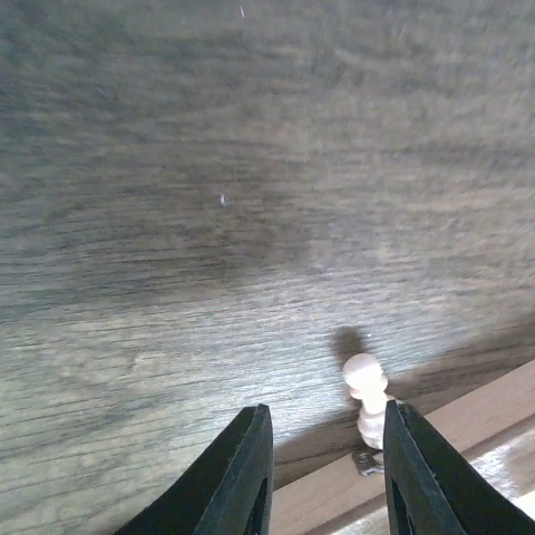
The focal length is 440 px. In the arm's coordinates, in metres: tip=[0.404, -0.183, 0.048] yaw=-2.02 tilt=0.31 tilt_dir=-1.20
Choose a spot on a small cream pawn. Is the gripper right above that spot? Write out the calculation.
Small cream pawn: at (362, 372)
Going straight down, the gripper lands at: (300, 357)
Gap right in the image ≈ 0.017 m
Gap up in the image ≈ -0.002 m
Image right, in the arm's axes = (cos(yaw), sin(yaw)) = (cos(-2.02), sin(-2.02)) = (-0.434, -0.901)
Image up, in the arm's axes = (-sin(yaw), cos(yaw)) = (0.901, -0.434)
Move = gap right × image right + gap up × image up = 0.017 × (-0.434, -0.901) + (-0.002) × (0.901, -0.434) = (-0.009, -0.014) m
New position = tip + move = (0.404, -0.183) + (-0.009, -0.014) = (0.395, -0.197) m
Distance to move = √((-0.009)² + (-0.014)²) = 0.017 m
Lined up (within 0.02 m)? 0.017 < 0.02, so yes
